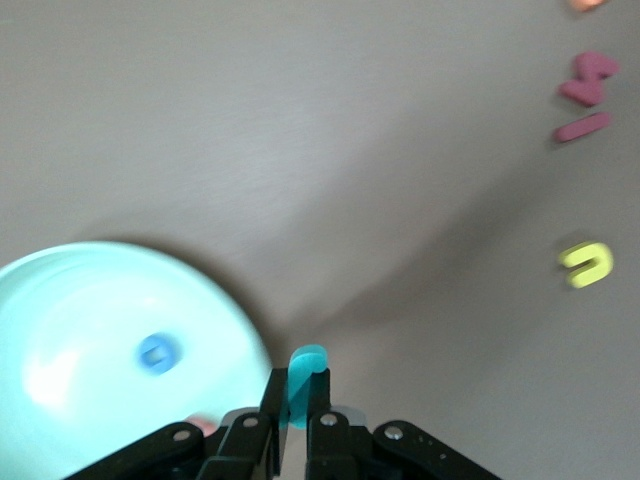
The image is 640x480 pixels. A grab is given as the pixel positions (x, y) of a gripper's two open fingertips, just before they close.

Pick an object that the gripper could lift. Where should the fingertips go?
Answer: [[549, 278], [619, 246]]

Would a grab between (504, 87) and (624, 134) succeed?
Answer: No

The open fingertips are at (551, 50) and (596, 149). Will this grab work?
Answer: Yes

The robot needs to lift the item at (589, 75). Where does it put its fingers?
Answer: [[537, 86], [632, 104]]

